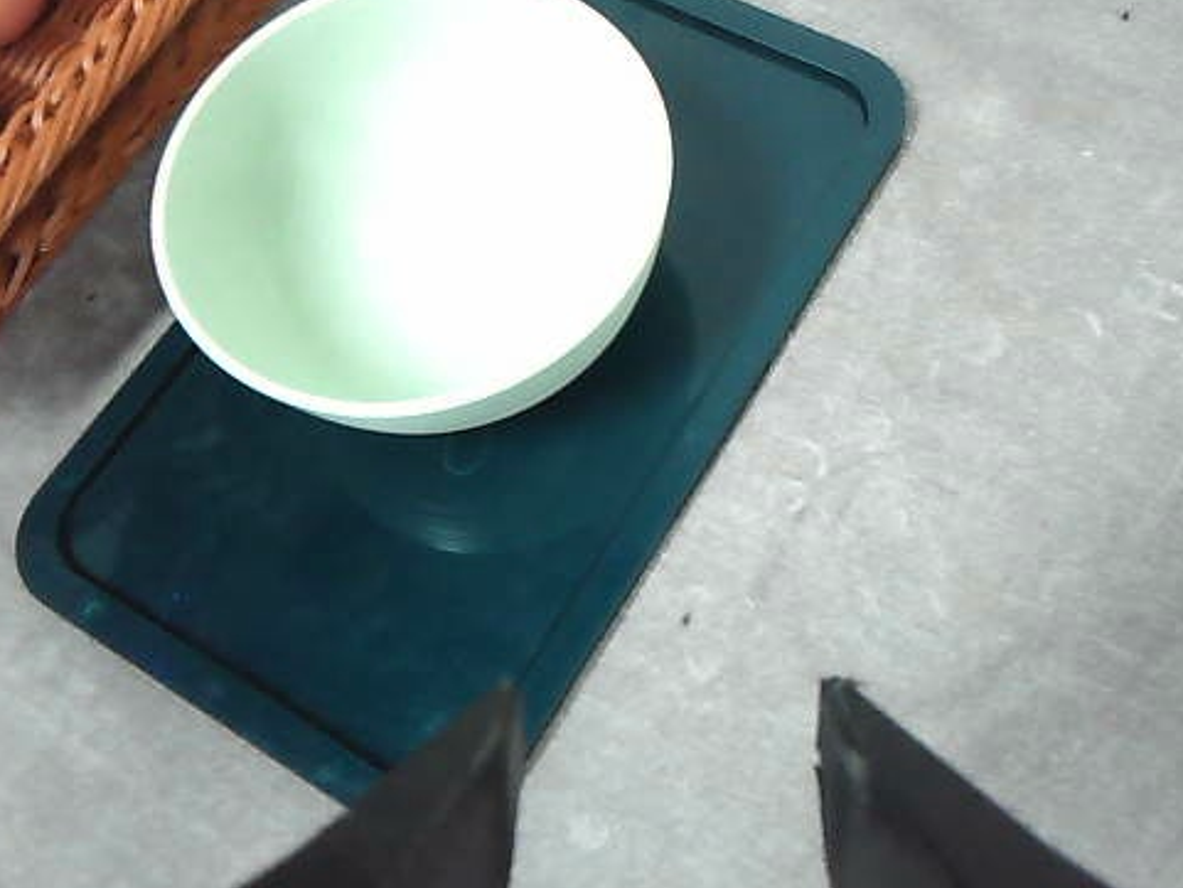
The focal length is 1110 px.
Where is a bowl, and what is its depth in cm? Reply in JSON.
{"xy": [411, 190], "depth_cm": 33.9}
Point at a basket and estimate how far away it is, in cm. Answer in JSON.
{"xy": [79, 97], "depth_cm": 30.6}
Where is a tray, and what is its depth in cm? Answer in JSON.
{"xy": [330, 584], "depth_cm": 30.9}
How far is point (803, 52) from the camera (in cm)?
35.5
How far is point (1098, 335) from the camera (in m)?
0.320
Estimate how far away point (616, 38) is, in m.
0.291
